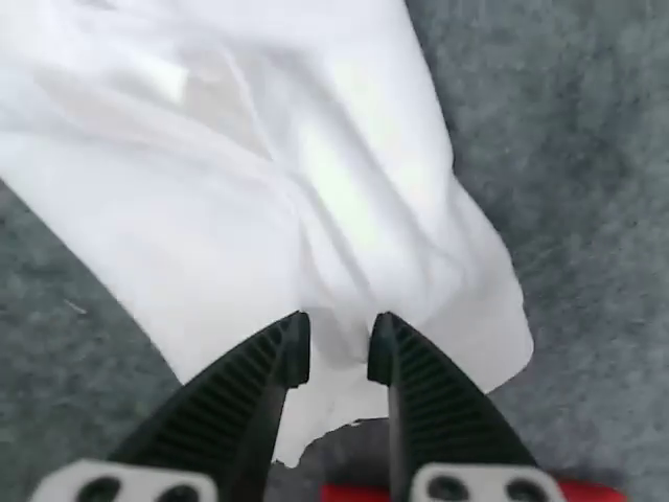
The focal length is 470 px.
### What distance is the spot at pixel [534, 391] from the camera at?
21.2 cm.

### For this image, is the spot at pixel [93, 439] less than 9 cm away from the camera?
No.

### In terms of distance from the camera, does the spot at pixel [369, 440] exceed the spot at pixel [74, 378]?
Yes.

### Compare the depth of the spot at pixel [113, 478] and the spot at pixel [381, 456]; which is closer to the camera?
The spot at pixel [113, 478].

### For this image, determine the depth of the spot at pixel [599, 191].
18.2 cm.

